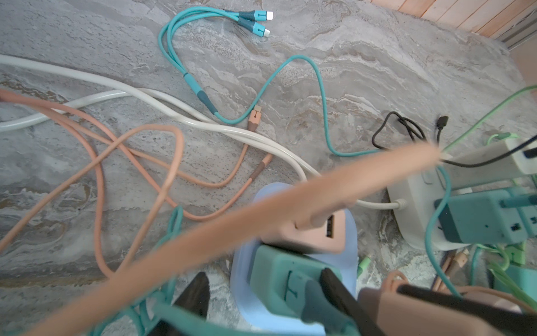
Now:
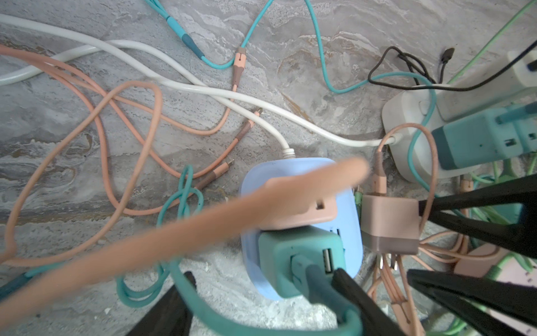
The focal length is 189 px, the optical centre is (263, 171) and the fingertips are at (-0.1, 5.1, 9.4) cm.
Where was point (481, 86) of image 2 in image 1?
[482, 166]
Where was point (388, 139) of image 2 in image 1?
[393, 204]
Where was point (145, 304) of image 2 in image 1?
out of view
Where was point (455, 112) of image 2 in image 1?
[456, 184]
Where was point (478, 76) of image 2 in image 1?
[478, 156]
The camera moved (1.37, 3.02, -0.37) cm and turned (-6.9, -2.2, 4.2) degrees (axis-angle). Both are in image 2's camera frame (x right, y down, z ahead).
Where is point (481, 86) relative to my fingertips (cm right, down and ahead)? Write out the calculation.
Match in image 1: (482, 166)
Lens distortion: small, but non-square pixels can throw off triangulation
Estimated depth ≈ 16.9 cm
Right of the camera ≈ 19.6 cm
Down from the camera ≈ -7.2 cm
From the fingertips = (right, down, depth) - fingertips = (19.6, -7.2, 16.9) - (-0.1, 5.1, 9.4) = (19.7, -12.3, 7.5) cm
Between the fingers? no
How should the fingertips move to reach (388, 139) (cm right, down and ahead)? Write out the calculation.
Match in image 1: (393, 204)
Lens distortion: small, but non-square pixels can throw off triangulation
Estimated depth ≈ 19.8 cm
Right of the camera ≈ 13.2 cm
Down from the camera ≈ -3.2 cm
From the fingertips = (right, down, depth) - fingertips = (13.2, -3.2, 19.8) - (-0.1, 5.1, 9.4) = (13.3, -8.3, 10.4) cm
Between the fingers? no
